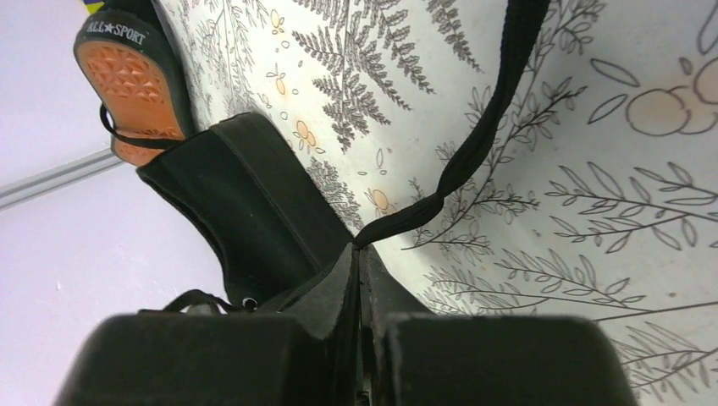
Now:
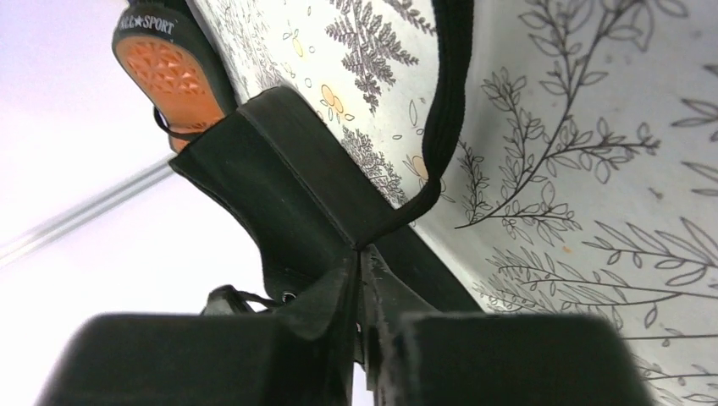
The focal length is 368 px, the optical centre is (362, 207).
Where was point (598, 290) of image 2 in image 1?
[502, 298]
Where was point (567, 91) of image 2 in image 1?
[490, 164]
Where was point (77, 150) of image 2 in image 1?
out of view
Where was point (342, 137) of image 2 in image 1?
[309, 165]
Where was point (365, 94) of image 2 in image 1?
[339, 136]
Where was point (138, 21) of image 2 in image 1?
[108, 28]
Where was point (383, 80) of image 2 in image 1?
[358, 129]
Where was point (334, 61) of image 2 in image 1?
[316, 105]
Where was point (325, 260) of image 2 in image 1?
[286, 271]
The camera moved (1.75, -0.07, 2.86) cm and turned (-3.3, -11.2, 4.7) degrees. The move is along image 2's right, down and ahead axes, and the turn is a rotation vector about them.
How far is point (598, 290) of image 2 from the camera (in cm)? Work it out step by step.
Match in image 1: (502, 298)
Lens distortion: small
Corrected for the turn = (502, 298) rotated by (3.3, 11.2, -4.7) degrees = (597, 268)
Shift in y = 268 − 290 = -22 px
Pixels from centre = 268 − 207 = 61 px
Depth = (focal length × move down − pixels from centre × move ahead) / shift = (368 × (-0.07) − 61 × 2.86) / (-22) = (-25.76 − 174.46) / (-22) = -200.22 / (-22) = 9.1 cm
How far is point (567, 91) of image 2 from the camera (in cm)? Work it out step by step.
Match in image 1: (490, 164)
Lens distortion: small
Corrected for the turn = (490, 164) rotated by (3.3, 11.2, -4.7) degrees = (574, 123)
Shift in y = 123 − 91 = 32 px
Pixels from centre = 123 − 207 = -84 px
Depth = (focal length × move down − pixels from centre × move ahead) / shift = (368 × (-0.07) − (-84) × 2.86) / 32 = (-25.76 − (-240.24)) / 32 = 214.48 / 32 = 6.7 cm
